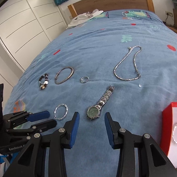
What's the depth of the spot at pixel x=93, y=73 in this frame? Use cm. 20.6
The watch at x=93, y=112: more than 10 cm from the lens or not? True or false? true
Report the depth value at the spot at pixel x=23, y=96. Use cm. 28.9
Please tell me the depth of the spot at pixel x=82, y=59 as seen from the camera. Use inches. 10.3
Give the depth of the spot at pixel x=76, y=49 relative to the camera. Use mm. 326
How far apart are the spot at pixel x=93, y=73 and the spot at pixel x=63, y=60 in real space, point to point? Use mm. 172
